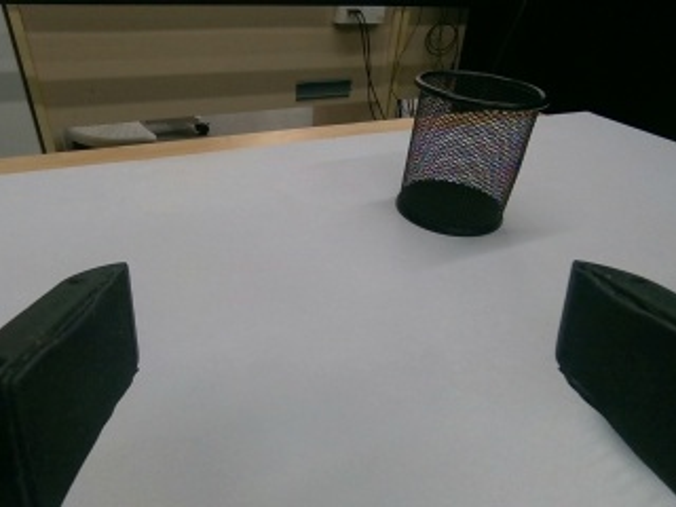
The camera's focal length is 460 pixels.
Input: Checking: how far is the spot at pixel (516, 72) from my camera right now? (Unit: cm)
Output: Roughly 144.0 cm
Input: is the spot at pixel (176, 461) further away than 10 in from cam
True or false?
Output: False
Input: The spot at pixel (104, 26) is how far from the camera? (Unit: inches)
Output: Roughly 46.4 in
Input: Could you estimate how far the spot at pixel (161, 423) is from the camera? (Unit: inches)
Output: Roughly 7.4 in
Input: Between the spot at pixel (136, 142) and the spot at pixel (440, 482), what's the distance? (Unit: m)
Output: Roughly 1.893 m
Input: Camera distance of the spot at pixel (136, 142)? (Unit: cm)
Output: Roughly 178.3 cm
